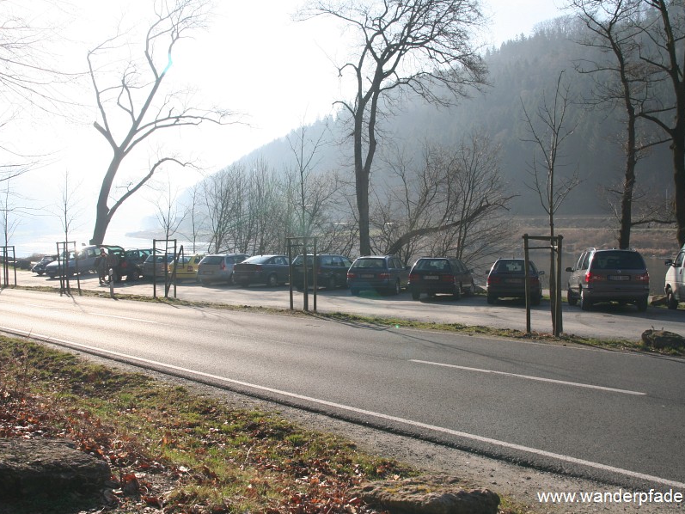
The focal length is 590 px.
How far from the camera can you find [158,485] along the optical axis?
4.57 meters

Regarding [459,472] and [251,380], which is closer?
[459,472]

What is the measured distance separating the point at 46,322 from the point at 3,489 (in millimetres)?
12667

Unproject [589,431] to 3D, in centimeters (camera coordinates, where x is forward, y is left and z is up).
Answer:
(612, -252, -178)

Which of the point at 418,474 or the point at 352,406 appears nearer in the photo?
the point at 418,474

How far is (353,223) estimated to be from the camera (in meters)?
42.9

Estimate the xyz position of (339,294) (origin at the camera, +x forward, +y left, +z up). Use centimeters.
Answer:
(2658, 15, -167)

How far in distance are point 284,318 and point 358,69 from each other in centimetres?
2018

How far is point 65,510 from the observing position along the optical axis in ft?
12.4

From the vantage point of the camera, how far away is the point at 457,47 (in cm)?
2964

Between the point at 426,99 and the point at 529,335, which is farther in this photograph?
the point at 426,99

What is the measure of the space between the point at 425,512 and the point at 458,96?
2947 centimetres

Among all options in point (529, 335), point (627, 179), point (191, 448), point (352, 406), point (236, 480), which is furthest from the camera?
point (627, 179)

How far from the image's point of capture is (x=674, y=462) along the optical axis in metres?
5.24

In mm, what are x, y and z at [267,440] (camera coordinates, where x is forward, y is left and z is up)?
(6072, 765, -1877)

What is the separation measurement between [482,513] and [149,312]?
15.5 m

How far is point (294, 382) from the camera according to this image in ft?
28.0

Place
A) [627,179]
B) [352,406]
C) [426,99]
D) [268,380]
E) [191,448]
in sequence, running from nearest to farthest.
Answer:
[191,448] → [352,406] → [268,380] → [627,179] → [426,99]

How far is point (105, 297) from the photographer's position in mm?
23886

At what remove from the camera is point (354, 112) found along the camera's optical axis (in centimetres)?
3264

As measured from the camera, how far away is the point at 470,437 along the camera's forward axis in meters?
6.03

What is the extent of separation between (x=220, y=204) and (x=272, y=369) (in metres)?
45.5

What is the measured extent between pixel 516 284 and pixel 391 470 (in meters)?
16.7
